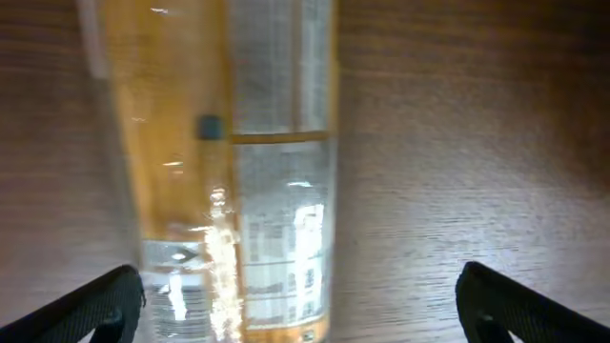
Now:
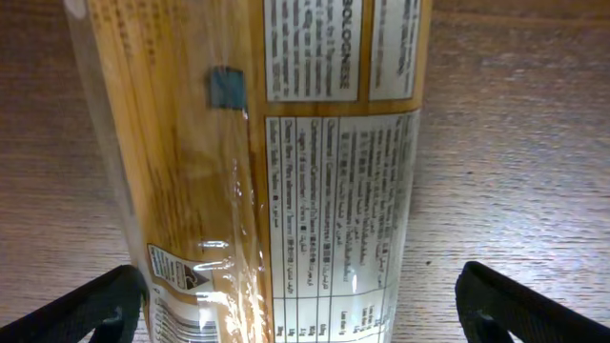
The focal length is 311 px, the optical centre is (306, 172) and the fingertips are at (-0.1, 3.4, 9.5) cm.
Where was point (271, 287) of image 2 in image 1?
[241, 257]
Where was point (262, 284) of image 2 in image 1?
[235, 255]
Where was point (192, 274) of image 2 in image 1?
[183, 252]
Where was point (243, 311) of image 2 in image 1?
[223, 277]
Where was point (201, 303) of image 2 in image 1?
[191, 273]
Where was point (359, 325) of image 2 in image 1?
[304, 284]
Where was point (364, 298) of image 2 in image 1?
[306, 264]
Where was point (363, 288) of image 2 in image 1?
[305, 256]
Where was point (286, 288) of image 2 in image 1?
[251, 257]
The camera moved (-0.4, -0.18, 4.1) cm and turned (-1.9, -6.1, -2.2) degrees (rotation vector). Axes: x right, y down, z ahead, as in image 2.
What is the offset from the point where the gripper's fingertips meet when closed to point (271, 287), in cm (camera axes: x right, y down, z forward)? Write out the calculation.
Match in image 1: (241, 257)
Lens distortion: small
Corrected for the turn = (241, 257) rotated by (1.9, 6.1, 2.2) degrees = (272, 243)
Parallax in y = 243 − 287 = -44 px
Pixels from centre = 243 − 172 = 71 px
Depth = (focal length × move down − pixels from centre × move ahead) ÷ parallax = (311 × (-0.18) − 71 × 4.1) ÷ (-44) = (-55.98 − 291.1) ÷ (-44) = -347.08 ÷ (-44) = 7.9 cm
Right of the camera = (x − centre x) × depth ÷ focal length = (271 − 306) × 7.9 ÷ 311 = -0.9 cm
Down from the camera = (y − centre y) × depth ÷ focal length = (287 − 172) × 7.9 ÷ 311 = 2.9 cm
From the fingertips = (right, down, depth) − fingertips = (-0.9, 2.9, 7.9) − (-0.1, 3.4, 9.5) = (-0.8, -0.5, -1.6) cm
Between the fingers? maybe
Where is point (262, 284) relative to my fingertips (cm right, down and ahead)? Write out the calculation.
Match in image 1: (235, 255)
Lens distortion: small
Corrected for the turn = (235, 255) rotated by (1.9, 6.1, 2.2) degrees = (267, 241)
Parallax in y = 241 − 284 = -43 px
Pixels from centre = 241 − 172 = 69 px
Depth = (focal length × move down − pixels from centre × move ahead) ÷ parallax = (311 × (-0.18) − 69 × 4.1) ÷ (-43) = (-55.98 − 282.9) ÷ (-43) = -338.88 ÷ (-43) = 7.9 cm
Right of the camera = (x − centre x) × depth ÷ focal length = (262 − 306) × 7.9 ÷ 311 = -1.1 cm
Down from the camera = (y − centre y) × depth ÷ focal length = (284 − 172) × 7.9 ÷ 311 = 2.8 cm
From the fingertips = (right, down, depth) − fingertips = (-1.1, 2.8, 7.9) − (-0.1, 3.4, 9.5) = (-1.0, -0.6, -1.6) cm
Between the fingers? maybe
